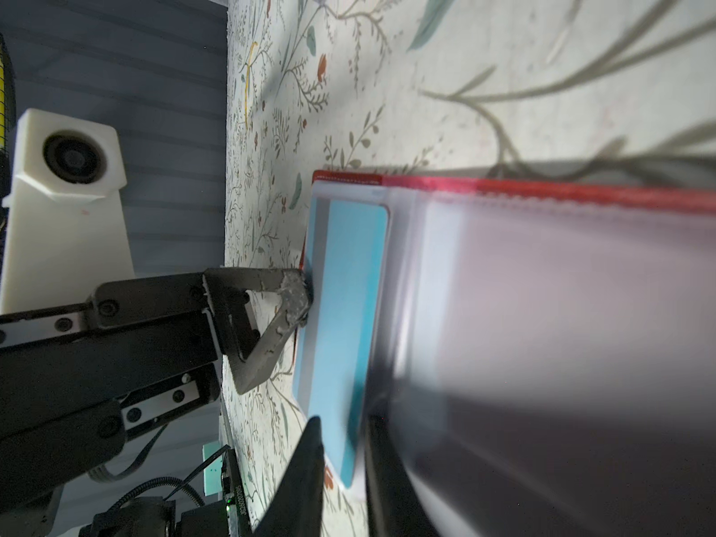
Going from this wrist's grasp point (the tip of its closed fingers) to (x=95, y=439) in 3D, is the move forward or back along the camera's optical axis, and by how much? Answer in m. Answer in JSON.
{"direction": "forward", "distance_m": 0.018}

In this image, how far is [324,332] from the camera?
0.116m

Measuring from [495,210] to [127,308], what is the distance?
0.509 ft

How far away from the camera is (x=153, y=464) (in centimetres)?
59.3

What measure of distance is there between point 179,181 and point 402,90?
1.929 feet

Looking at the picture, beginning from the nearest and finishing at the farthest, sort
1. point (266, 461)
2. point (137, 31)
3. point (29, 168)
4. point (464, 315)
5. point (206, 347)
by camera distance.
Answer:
point (464, 315) < point (29, 168) < point (206, 347) < point (266, 461) < point (137, 31)

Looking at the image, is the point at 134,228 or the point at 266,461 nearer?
the point at 266,461

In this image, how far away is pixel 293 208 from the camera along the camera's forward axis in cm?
19.2

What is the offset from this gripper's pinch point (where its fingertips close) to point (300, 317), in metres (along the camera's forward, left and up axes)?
(0.032, 0.020, 0.029)

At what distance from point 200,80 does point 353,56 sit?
0.586 meters

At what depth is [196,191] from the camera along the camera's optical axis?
569 millimetres

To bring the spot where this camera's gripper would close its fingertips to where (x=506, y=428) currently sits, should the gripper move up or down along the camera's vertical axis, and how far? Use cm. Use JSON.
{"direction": "up", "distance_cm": 1.8}

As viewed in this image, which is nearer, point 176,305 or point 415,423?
point 415,423

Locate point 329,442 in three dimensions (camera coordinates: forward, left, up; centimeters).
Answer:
(11.2, 1.1, -6.0)

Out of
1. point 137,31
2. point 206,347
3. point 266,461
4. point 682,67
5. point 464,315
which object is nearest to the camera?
point 682,67

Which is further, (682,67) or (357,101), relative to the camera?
(357,101)

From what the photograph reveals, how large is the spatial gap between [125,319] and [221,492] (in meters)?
0.382

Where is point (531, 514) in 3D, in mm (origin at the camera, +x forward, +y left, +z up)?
(59, -32, -43)

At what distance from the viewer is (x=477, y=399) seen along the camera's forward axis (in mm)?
68

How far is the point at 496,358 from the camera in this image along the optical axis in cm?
6.4

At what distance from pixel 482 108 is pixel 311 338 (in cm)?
9.7

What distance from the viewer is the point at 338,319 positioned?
0.109 metres

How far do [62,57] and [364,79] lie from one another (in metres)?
0.645

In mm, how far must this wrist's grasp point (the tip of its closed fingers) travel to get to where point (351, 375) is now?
17

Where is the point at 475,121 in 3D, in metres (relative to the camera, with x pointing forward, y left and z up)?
(0.071, -0.027, 0.032)

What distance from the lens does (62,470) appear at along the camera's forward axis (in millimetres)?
104

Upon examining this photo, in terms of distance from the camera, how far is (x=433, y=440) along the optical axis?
0.258ft
